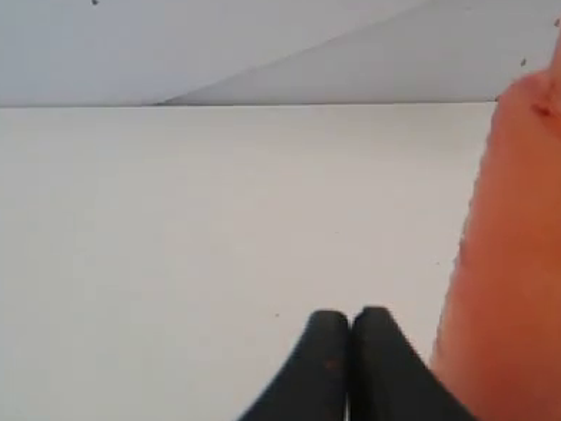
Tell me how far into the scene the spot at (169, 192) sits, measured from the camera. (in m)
0.38
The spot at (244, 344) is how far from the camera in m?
0.29
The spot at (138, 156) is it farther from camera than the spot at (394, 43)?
no
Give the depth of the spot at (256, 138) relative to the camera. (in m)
0.46
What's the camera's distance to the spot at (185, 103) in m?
0.48
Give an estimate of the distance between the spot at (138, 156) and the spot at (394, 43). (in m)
0.20
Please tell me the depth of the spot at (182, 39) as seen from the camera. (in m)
0.46
